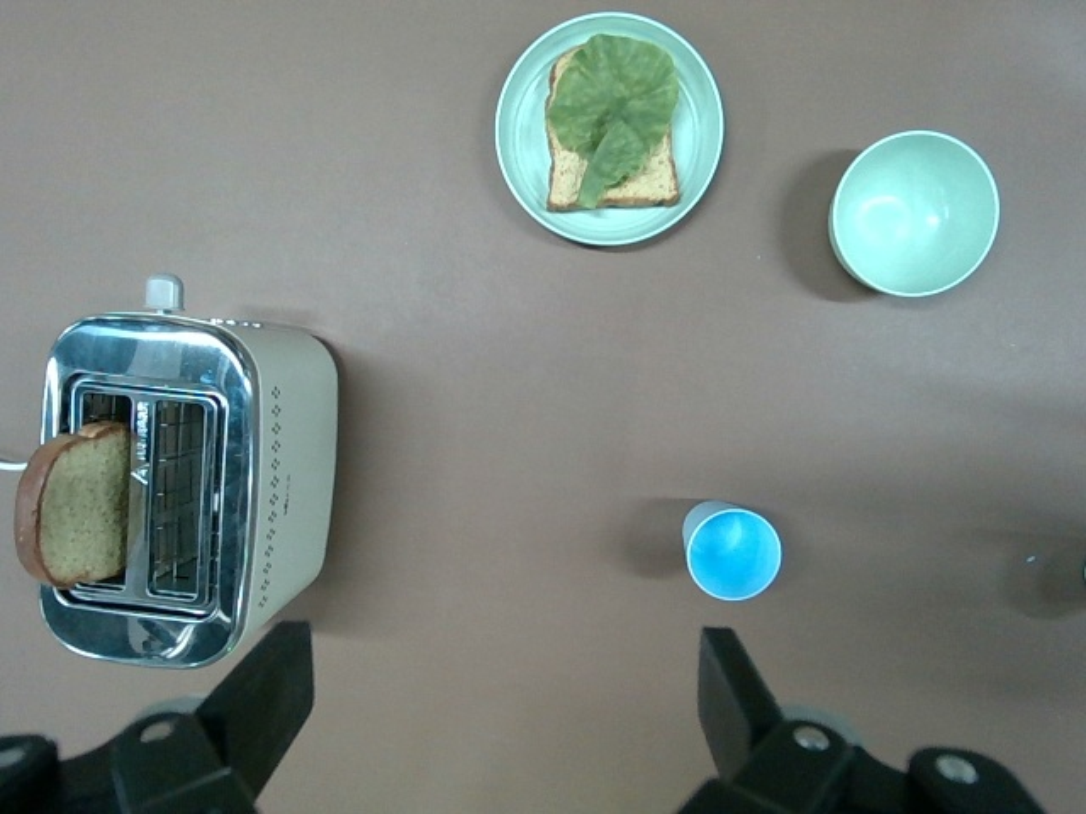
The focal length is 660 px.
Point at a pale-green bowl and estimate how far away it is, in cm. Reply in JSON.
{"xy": [913, 212], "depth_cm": 58.0}
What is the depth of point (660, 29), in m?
0.572
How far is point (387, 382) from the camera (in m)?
0.623
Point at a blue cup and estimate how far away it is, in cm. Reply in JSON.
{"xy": [733, 546], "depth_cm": 59.8}
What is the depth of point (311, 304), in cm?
62.0
